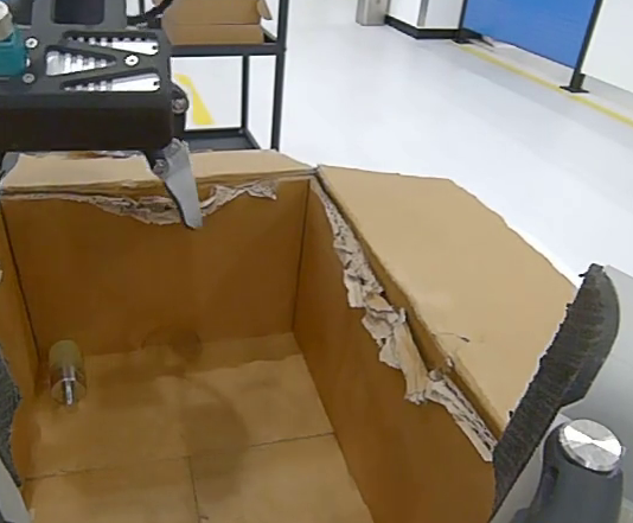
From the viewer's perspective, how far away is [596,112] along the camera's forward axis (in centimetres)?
318.0

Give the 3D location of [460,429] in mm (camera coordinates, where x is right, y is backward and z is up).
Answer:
(63, -269, -80)

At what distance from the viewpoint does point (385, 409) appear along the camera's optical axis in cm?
34.0

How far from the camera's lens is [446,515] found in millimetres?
284

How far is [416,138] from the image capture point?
8.810 ft

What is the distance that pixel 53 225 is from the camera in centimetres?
38.8

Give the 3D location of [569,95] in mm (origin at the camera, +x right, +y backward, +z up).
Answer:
(1439, -3403, 950)

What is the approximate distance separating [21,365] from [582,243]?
6.396ft

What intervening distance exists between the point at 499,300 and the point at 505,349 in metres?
0.04

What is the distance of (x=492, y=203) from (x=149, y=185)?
77.76 inches

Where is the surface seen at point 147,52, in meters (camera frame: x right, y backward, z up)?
(-0.065, -0.205, 0.075)

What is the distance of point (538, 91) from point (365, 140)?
4.732 ft

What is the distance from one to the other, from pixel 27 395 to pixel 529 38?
417.6cm

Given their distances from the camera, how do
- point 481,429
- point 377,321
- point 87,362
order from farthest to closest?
point 87,362, point 377,321, point 481,429

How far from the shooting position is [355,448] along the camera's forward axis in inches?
15.28

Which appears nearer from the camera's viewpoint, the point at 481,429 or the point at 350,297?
the point at 481,429

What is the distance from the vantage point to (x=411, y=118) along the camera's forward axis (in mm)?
2887

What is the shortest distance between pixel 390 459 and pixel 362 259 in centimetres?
12.0

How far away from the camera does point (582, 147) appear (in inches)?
107.82

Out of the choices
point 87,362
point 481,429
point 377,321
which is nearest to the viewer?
point 481,429

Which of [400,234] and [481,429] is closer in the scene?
[481,429]

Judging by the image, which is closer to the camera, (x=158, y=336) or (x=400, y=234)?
(x=400, y=234)

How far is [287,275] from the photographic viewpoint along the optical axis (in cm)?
46.9
